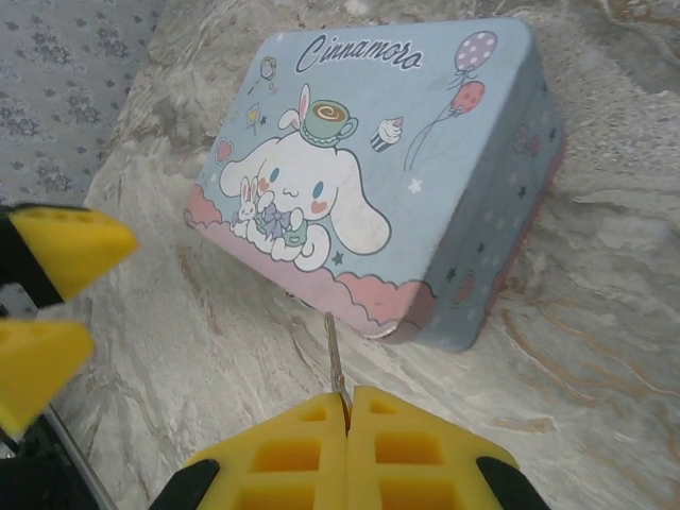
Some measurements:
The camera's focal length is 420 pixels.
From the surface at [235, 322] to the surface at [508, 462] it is 10.7 inches.
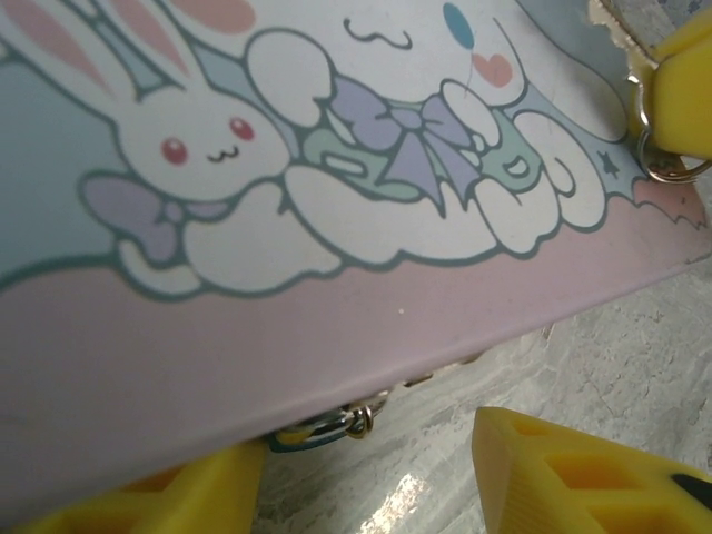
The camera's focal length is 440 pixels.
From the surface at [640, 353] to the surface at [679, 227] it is 5.5 inches.
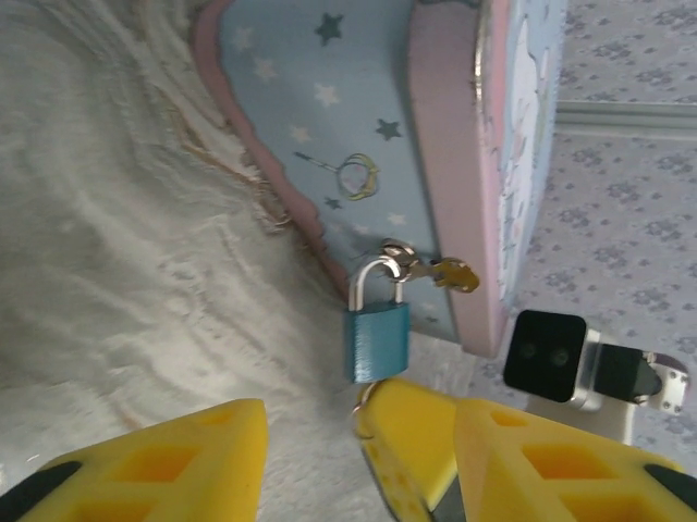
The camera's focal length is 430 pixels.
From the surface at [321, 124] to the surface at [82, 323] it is 3.0 inches.
